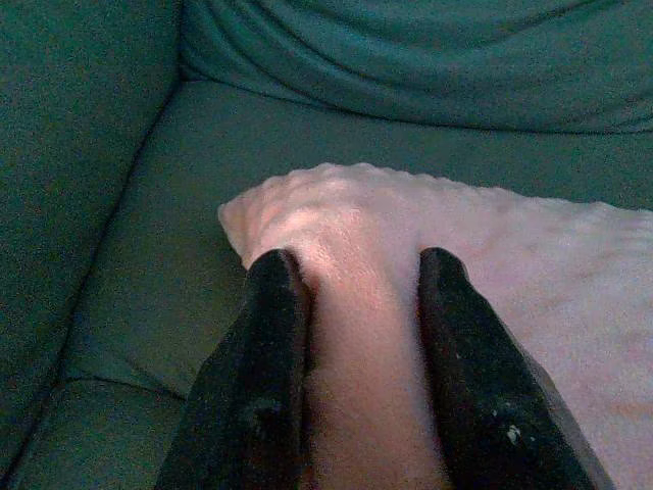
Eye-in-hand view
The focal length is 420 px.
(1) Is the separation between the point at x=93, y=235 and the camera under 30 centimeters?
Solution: yes
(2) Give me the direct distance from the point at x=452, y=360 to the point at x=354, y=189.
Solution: about 5.7 centimeters
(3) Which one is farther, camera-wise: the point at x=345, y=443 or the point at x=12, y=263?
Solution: the point at x=12, y=263
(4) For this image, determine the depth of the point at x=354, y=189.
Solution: about 10.9 centimeters
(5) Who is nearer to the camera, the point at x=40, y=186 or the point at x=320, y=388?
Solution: the point at x=320, y=388
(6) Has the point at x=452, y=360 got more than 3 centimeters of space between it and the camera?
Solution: yes
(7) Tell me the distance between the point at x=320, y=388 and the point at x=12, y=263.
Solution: about 16.8 centimeters
